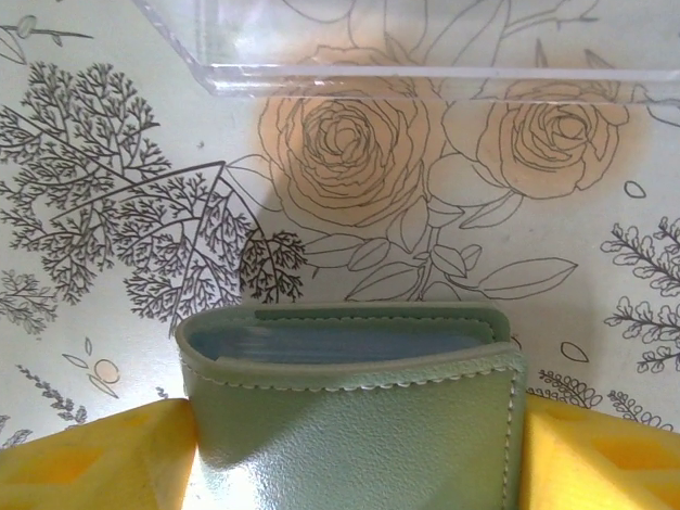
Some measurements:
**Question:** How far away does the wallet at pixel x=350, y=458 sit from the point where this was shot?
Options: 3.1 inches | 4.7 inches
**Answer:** 3.1 inches

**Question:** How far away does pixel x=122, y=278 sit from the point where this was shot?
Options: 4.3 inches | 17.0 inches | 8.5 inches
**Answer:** 4.3 inches

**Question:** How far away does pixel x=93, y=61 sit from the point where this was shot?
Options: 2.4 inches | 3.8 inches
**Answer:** 3.8 inches

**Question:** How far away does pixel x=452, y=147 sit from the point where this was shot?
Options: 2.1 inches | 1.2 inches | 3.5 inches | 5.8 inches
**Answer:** 3.5 inches

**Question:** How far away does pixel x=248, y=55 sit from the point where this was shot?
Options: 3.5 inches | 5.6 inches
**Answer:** 3.5 inches

